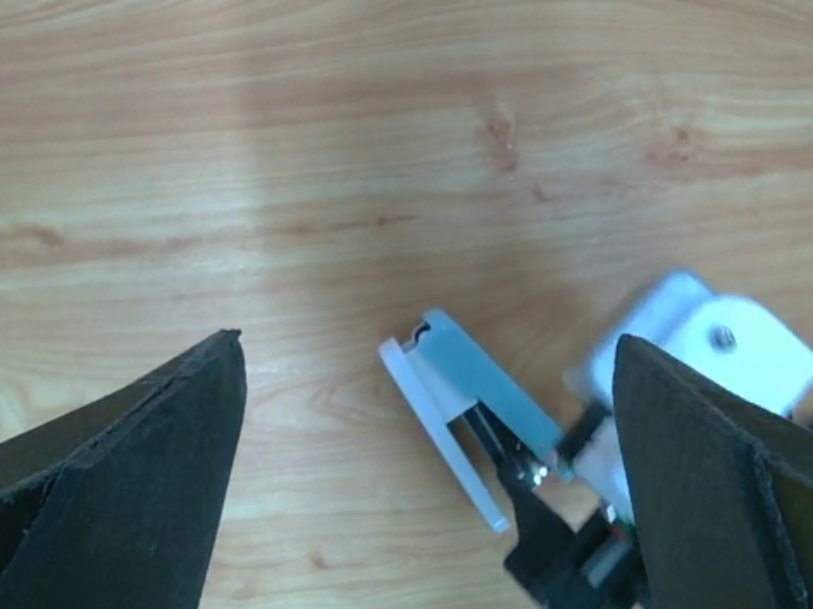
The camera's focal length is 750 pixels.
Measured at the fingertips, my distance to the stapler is 10.9 centimetres.
